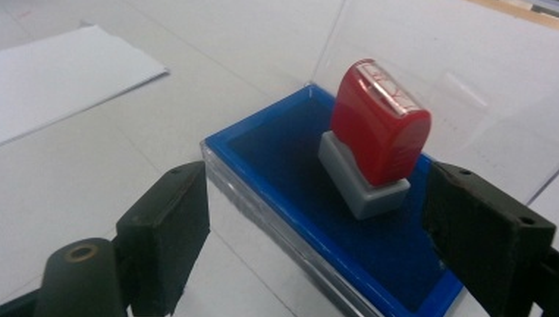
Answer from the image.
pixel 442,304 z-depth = 5in
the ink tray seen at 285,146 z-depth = 7in
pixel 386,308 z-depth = 5in
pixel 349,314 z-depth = 5in
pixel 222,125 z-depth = 8in
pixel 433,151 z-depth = 8in
